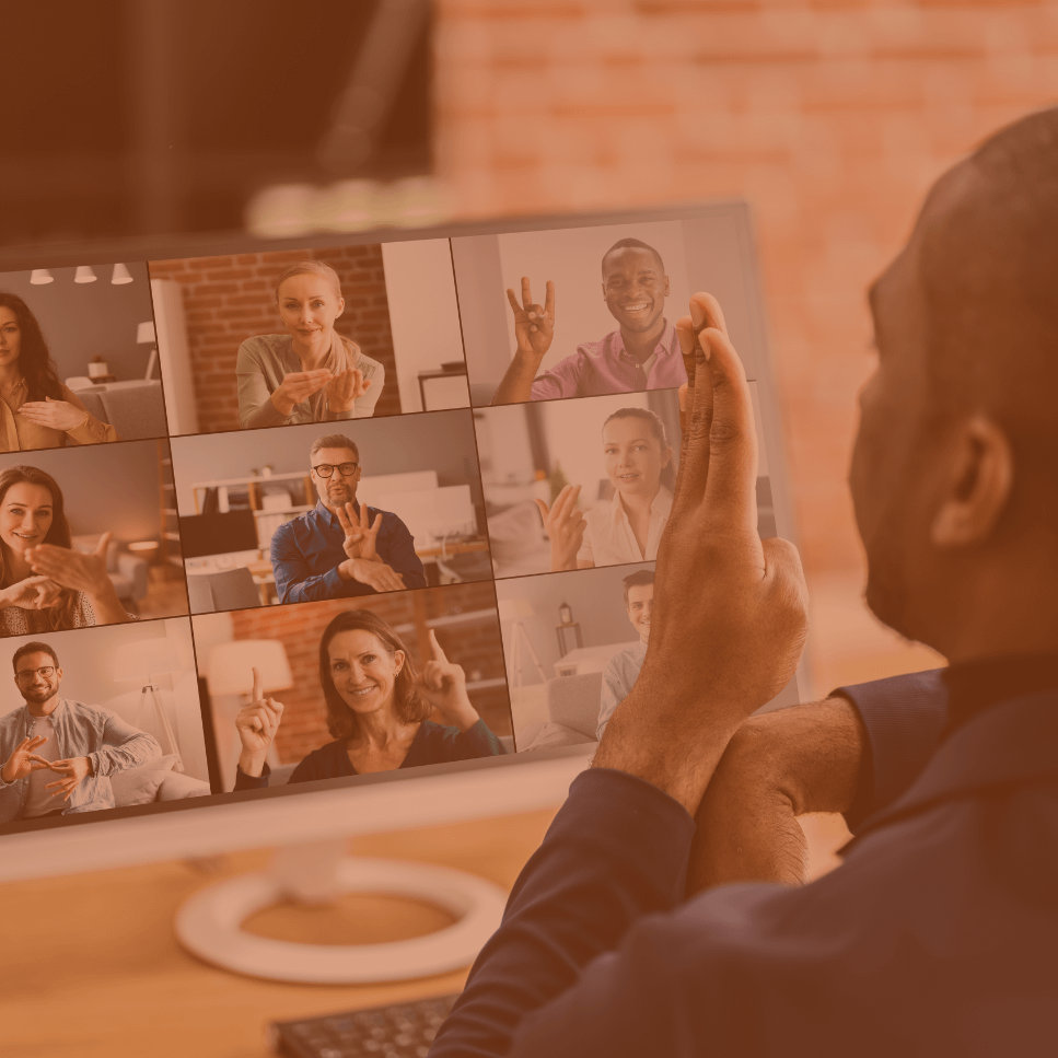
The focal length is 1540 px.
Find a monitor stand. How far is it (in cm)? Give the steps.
Location: (324, 885)
Edges: (176, 921), (501, 915)
Size in the image = √((501 - 176)² + (921 - 915)²) = 325 px
Physical size ≈ 24.0 cm
Depth = focal length · physical size / size in the image = 1540 · 24.0 / 325 = 113.7 cm
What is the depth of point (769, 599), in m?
0.85
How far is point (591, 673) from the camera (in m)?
0.95
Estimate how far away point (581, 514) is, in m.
0.96
